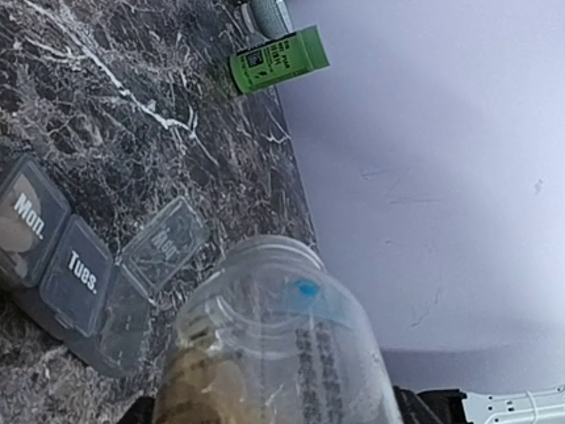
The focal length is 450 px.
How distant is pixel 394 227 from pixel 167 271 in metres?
0.613

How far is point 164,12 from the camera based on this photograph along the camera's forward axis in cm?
33.7

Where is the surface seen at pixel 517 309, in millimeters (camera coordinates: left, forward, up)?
(-403, 695, -172)

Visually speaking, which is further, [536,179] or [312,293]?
[536,179]

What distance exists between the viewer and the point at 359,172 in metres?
0.770

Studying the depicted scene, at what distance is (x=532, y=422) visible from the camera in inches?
18.49

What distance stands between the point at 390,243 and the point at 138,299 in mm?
624

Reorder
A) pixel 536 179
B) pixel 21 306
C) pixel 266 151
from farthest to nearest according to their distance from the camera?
pixel 536 179, pixel 266 151, pixel 21 306

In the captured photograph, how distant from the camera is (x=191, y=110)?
0.342 metres

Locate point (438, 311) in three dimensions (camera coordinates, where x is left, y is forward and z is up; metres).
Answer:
(-0.266, 0.731, -0.173)

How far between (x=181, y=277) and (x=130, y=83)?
12.2 cm

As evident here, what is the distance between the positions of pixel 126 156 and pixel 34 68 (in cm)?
7.6

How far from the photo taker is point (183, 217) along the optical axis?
0.188 m

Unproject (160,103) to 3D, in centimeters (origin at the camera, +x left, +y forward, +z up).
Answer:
(8.3, 29.4, 7.4)

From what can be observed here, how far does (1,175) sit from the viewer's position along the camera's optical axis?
12.5 cm

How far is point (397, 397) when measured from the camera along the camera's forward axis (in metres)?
0.090

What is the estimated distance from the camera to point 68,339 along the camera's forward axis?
140 mm

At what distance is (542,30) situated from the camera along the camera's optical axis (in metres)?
0.688

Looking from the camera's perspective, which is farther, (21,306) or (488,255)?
(488,255)

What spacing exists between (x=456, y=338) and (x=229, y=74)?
571 millimetres

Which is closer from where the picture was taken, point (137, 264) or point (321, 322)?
point (321, 322)

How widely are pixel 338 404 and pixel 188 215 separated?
13.5 cm

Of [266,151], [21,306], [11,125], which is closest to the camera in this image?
[21,306]
